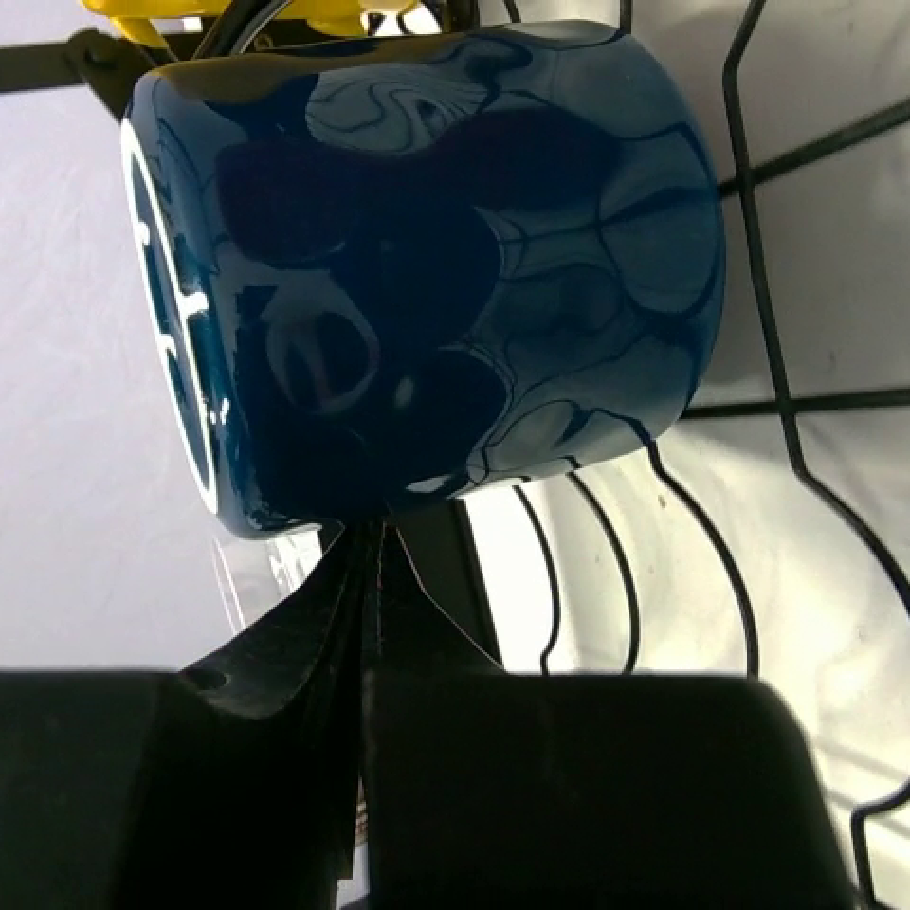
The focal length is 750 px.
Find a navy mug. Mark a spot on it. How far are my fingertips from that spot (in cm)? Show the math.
Where the fingertips would meet: pixel (370, 543), depth ≈ 14.9 cm
Navy mug: pixel (431, 256), depth ≈ 9.6 cm
Forward = object depth − fingertip depth = 9.6 − 14.9 = -5.3 cm
Right of the fingertips ≈ 1.0 cm
Down from the fingertips ≈ -4.3 cm
Straight-line distance = √(forward² + right² + down²) = √((-5.3)² + 1.0² + (-4.3)²) = 6.9 cm
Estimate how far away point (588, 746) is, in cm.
3.1
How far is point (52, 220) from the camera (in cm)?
61.1
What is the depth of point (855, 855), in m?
0.16
